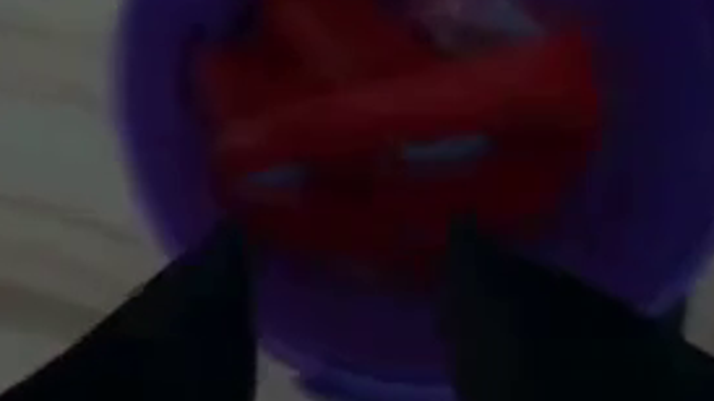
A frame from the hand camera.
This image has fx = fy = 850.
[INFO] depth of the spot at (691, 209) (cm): 20.5
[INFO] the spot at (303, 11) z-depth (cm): 23.4
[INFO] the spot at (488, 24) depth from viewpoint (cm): 26.5
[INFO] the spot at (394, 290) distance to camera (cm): 22.6
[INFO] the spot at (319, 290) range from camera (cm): 21.2
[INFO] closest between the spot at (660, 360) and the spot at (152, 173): spot at (660, 360)
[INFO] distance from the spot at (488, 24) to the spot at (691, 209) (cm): 9.0
